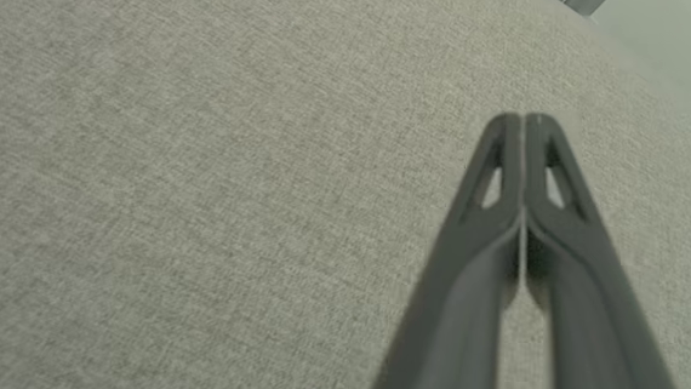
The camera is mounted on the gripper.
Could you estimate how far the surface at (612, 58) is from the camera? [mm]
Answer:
370 mm
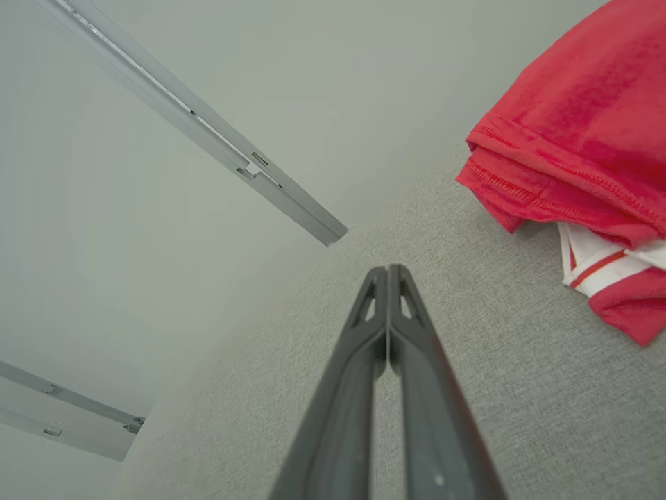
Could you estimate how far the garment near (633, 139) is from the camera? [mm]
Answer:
142 mm
